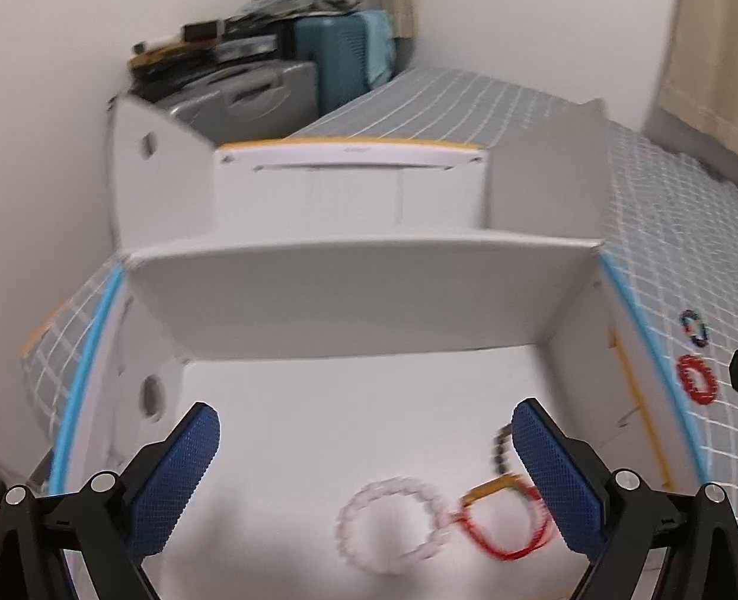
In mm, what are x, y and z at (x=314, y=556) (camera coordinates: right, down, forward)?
(-35, 168, 194)

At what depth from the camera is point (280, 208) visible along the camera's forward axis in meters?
0.418

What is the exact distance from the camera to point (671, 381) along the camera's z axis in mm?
156

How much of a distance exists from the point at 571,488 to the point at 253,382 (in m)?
0.253

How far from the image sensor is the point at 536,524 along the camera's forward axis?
0.206 m

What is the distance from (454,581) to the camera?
183 millimetres

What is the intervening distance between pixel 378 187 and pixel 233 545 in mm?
395

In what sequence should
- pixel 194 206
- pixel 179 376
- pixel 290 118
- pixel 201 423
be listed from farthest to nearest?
pixel 290 118, pixel 194 206, pixel 179 376, pixel 201 423

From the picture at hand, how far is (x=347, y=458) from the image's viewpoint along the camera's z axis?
242mm

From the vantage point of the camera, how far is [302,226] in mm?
425

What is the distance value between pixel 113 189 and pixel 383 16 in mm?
1072

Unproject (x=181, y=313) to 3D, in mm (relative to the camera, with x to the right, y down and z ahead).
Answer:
(-135, 10, 238)

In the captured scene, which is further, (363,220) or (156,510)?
(363,220)

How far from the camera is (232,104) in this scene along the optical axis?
1.908ft

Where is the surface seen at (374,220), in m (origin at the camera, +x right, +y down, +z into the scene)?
(0.007, -0.096, 0.434)

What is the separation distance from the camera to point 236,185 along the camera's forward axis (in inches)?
15.98

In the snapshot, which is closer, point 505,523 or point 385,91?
point 505,523

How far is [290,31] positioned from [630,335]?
0.949 meters

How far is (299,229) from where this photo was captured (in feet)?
1.394

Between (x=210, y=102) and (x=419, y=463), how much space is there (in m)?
0.637

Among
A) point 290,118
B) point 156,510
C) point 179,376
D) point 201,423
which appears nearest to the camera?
point 156,510

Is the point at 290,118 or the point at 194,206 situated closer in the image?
the point at 194,206

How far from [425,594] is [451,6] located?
1.386m
